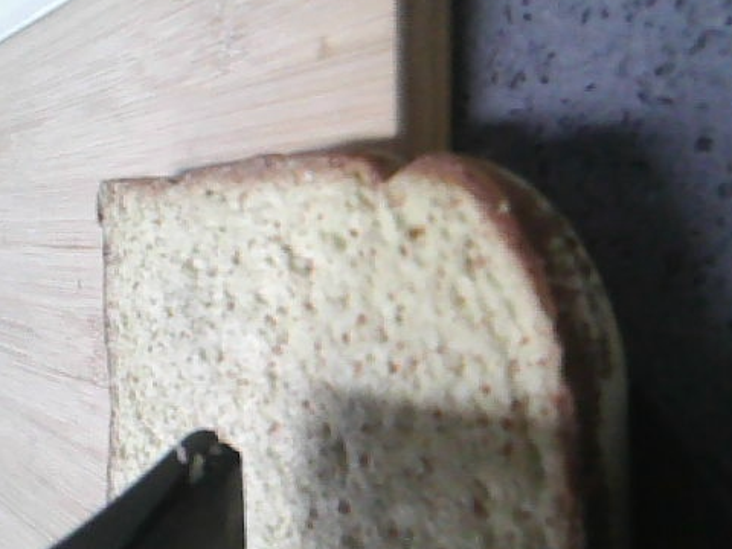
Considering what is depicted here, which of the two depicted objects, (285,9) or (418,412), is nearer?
(418,412)

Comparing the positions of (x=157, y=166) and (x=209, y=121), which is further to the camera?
(x=157, y=166)

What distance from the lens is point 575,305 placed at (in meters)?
0.097

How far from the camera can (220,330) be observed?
0.158m

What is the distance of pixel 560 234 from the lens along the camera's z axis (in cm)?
10.4

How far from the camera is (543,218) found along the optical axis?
0.341 ft

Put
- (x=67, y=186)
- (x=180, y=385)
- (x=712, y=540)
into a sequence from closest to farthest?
(x=712, y=540)
(x=180, y=385)
(x=67, y=186)

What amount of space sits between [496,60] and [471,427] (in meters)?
0.079

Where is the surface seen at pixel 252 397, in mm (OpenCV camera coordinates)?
(-22, 24, 149)

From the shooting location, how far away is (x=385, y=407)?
0.394 feet

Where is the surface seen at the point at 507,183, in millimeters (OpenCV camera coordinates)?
(20, -13, 108)

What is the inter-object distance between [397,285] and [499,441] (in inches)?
1.15

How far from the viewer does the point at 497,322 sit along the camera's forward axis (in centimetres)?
10.2

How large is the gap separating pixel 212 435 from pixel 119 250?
0.325 ft

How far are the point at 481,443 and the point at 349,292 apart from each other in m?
0.035

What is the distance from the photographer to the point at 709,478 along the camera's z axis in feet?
0.294

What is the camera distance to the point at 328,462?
13.1cm

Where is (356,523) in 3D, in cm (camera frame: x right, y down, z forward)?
(-0.2, 4.2, 12.6)

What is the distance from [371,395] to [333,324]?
0.58 inches

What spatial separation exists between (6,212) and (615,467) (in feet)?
0.951

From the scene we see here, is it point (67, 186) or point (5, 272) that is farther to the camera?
point (5, 272)

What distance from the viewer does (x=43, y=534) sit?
294 millimetres

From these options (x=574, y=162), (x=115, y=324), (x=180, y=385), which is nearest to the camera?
(x=574, y=162)
